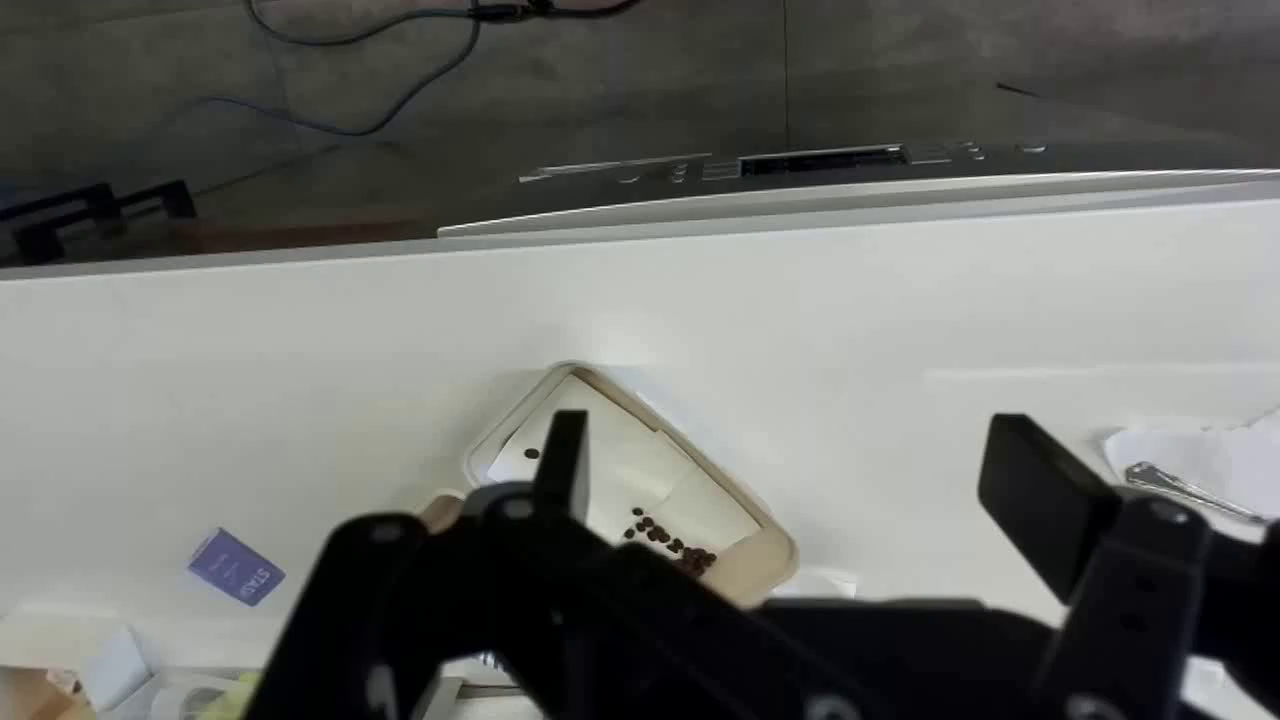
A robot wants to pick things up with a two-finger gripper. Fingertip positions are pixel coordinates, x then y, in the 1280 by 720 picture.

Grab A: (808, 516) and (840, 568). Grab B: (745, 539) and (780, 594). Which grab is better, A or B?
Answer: B

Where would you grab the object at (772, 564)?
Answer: [[747, 542], [781, 591]]

